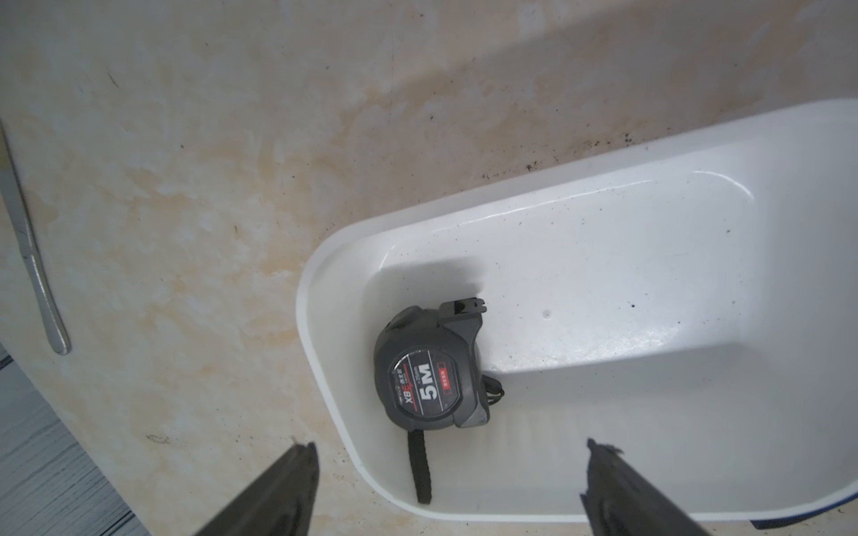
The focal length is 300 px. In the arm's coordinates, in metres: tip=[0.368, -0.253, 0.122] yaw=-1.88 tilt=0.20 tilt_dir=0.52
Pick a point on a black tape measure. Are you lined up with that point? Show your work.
Black tape measure: pixel (433, 387)
Where the gripper would land: (458, 336)
Offset right in the image ~ -0.013 m
Offset up in the image ~ -0.028 m
Image right, in the arm's axes = (cos(yaw), sin(yaw)) = (cos(-1.88), sin(-1.88)) = (-0.304, -0.953)
Image up, in the arm's axes = (-sin(yaw), cos(yaw)) = (0.953, -0.304)
Move = offset right * image right + offset up * image up = -0.013 * (-0.304, -0.953) + (-0.028) * (0.953, -0.304) = (-0.023, 0.021) m
Target = tip + move = (0.368, -0.253) + (-0.023, 0.021) = (0.345, -0.232) m
Distance to move = sqrt((-0.023)**2 + 0.021**2) = 0.031 m
Lined up (within 0.02 m)? 0.031 >= 0.02, so no
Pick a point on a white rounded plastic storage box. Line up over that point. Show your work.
White rounded plastic storage box: pixel (659, 265)
Where the gripper would land: (458, 336)
Offset right in the image ~ 0.108 m
Offset up in the image ~ 0.034 m
Image right, in the arm's axes = (cos(yaw), sin(yaw)) = (cos(-1.88), sin(-1.88)) = (-0.304, -0.953)
Image up, in the arm's axes = (-sin(yaw), cos(yaw)) = (0.953, -0.304)
Move = offset right * image right + offset up * image up = 0.108 * (-0.304, -0.953) + 0.034 * (0.953, -0.304) = (0.000, -0.113) m
Target = tip + move = (0.368, -0.253) + (0.000, -0.113) = (0.368, -0.366) m
Distance to move = sqrt(0.000**2 + (-0.113)**2) = 0.113 m
Lined up before moving (within 0.02 m)? 0.113 >= 0.02, so no
